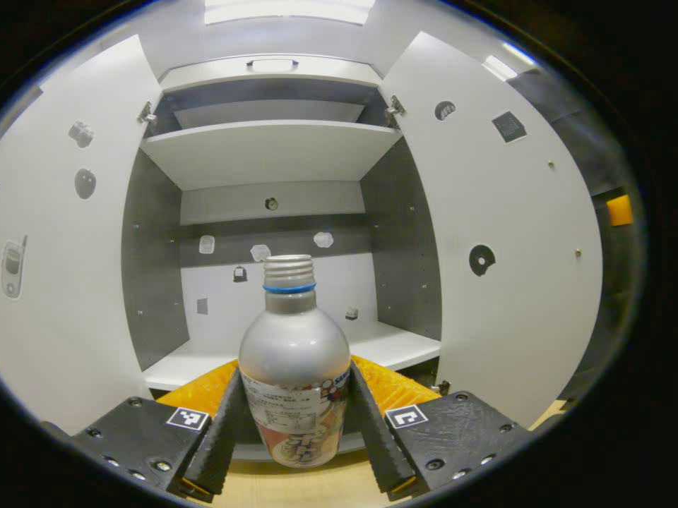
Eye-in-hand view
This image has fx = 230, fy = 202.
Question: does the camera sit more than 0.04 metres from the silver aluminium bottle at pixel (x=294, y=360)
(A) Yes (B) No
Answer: (A) Yes

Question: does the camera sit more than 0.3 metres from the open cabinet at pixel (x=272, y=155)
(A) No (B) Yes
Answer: (B) Yes

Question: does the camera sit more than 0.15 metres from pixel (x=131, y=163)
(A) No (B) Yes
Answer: (B) Yes

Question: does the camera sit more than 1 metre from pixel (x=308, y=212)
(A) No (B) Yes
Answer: (A) No

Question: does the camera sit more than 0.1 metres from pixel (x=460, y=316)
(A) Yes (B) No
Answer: (A) Yes

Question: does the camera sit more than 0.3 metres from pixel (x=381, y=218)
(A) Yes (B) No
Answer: (A) Yes

